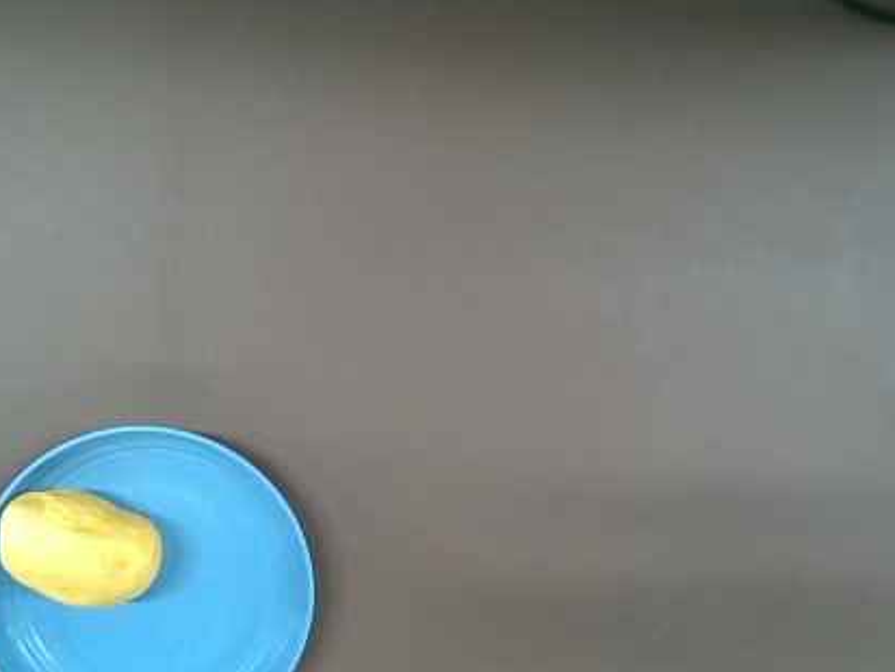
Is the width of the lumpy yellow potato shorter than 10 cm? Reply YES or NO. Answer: YES.
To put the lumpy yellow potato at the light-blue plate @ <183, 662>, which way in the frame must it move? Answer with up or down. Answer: down
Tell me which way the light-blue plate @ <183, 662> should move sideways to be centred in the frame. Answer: right
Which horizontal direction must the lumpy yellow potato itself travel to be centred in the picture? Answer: right
